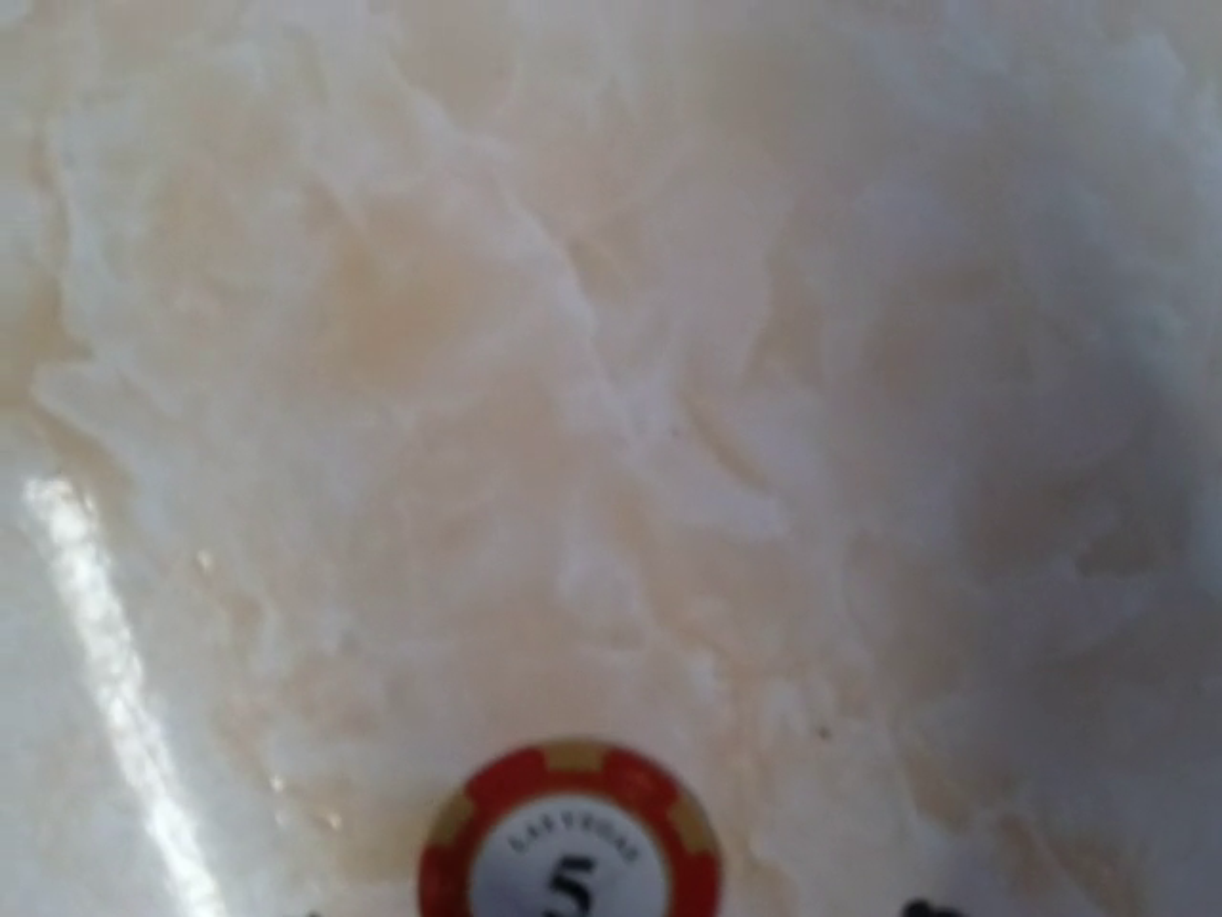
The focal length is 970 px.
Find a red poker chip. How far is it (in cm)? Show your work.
Location: (575, 826)
Edge pixels: (434, 828), (709, 828)
Size in the image = 709 - 434 = 275 px
True size ≈ 3.7 cm
Depth = focal length · true size / size in the image = 970 · 3.7 / 275 = 13.1 cm
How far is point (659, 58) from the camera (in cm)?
14.4
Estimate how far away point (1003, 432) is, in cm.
14.0
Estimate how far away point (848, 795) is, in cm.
13.0
